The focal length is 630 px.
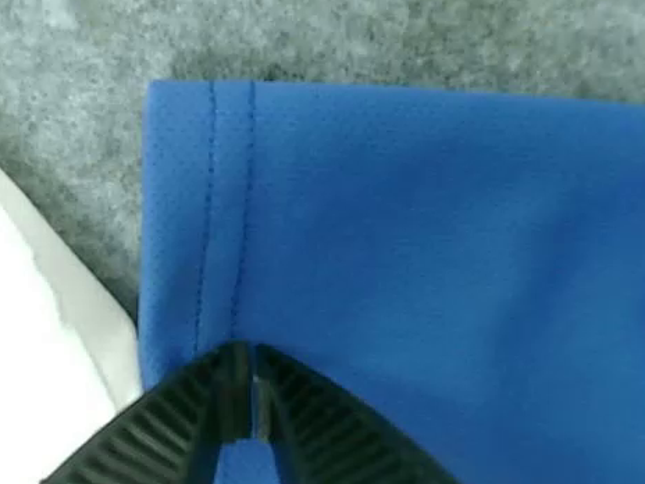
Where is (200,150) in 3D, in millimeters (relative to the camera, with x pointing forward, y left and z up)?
(111, 22, 16)

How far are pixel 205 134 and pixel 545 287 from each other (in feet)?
0.232

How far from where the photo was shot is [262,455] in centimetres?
12.7

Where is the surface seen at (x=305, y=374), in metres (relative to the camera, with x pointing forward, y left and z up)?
(0.113, 0.003, -0.024)

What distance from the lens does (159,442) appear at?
0.308 feet

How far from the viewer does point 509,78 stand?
0.408ft

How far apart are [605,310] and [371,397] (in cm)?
4.8

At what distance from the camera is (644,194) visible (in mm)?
120

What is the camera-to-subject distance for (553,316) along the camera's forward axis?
0.411 feet

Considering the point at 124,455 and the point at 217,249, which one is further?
the point at 217,249

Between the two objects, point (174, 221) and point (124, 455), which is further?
point (174, 221)

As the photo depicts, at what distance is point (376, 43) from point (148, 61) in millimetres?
43

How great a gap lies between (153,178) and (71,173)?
0.067 feet

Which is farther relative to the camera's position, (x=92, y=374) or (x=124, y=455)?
(x=92, y=374)

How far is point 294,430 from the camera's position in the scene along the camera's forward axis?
0.100 metres

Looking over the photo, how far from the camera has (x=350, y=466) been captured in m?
0.091

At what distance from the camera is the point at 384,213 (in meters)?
0.118

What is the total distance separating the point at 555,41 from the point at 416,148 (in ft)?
0.118

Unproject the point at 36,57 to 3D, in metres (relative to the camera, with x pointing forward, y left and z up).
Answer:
(0.116, 0.054, 0.035)

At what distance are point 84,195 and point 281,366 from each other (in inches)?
2.02

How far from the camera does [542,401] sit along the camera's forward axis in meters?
0.129
